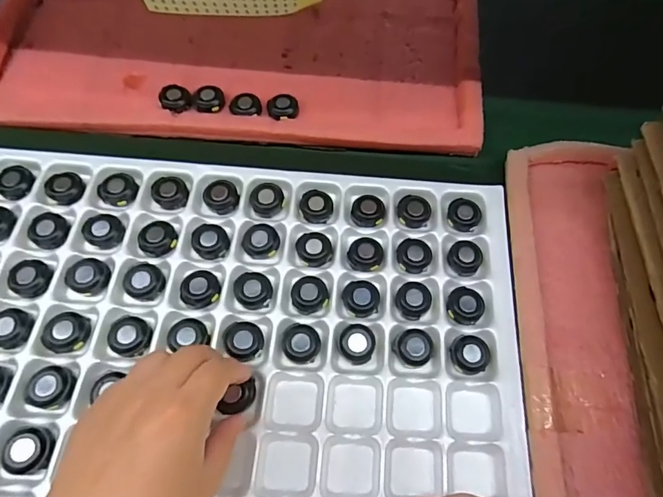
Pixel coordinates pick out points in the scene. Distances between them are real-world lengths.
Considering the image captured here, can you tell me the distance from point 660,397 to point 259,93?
0.436 metres

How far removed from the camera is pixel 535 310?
35.3cm

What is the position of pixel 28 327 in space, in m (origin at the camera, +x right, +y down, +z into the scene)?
(-0.226, 0.059, 0.373)

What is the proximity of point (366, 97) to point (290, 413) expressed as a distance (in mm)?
315

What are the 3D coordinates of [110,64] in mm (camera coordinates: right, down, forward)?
(-231, -196, 508)

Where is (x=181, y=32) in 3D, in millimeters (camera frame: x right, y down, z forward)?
(-164, -243, 526)

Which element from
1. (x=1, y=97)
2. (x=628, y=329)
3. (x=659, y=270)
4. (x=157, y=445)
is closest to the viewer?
(x=157, y=445)

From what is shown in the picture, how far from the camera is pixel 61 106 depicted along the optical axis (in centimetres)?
47.6

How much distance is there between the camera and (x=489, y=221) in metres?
0.398

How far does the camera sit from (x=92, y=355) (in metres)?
0.362

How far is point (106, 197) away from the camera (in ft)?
1.377

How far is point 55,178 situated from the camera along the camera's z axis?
0.427 m

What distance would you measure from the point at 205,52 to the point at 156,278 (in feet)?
0.901

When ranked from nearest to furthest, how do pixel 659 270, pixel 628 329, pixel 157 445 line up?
1. pixel 157 445
2. pixel 659 270
3. pixel 628 329

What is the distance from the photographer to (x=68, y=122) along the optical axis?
466mm

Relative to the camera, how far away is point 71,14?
0.536m

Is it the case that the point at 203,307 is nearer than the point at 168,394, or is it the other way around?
the point at 168,394

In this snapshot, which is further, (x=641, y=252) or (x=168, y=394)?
(x=641, y=252)

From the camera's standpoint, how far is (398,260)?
391 mm

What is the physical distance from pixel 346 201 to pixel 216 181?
11.8cm

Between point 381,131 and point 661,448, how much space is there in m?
0.349

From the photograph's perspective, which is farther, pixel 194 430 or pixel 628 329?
pixel 628 329

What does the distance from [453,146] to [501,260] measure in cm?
13.0
